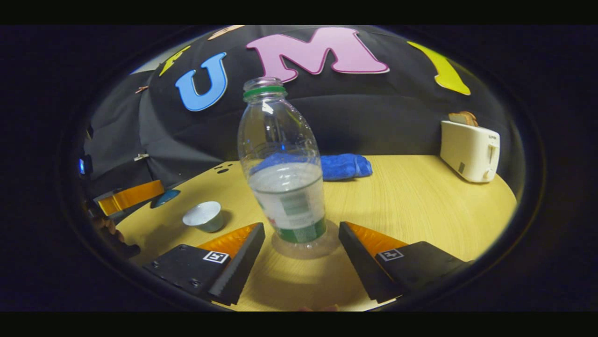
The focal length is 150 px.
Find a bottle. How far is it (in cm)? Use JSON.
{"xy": [277, 146], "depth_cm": 10.0}
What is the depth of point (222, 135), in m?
0.532
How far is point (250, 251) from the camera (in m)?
0.101
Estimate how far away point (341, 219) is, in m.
0.218
